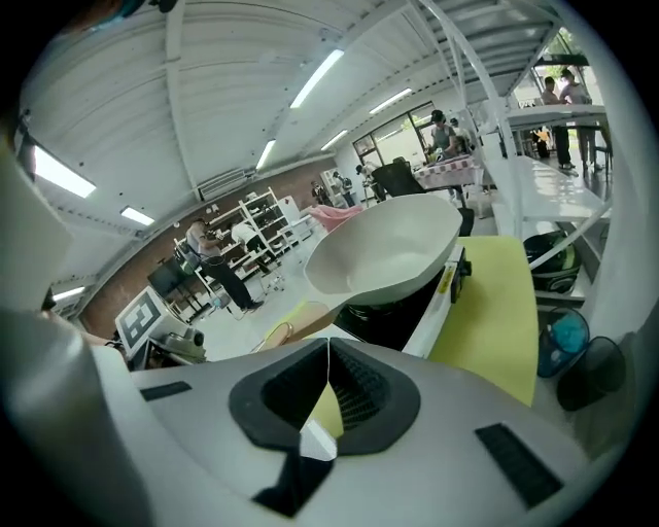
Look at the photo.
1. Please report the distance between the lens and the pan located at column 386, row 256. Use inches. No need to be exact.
~15 in
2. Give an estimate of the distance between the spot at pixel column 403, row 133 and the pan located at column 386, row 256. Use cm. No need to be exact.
~567 cm
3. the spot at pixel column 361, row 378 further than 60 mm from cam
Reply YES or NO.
YES
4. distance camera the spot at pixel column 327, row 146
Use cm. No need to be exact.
~446 cm
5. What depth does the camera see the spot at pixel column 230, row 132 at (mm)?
~2034 mm
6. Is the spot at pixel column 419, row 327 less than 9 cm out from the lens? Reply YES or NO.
NO
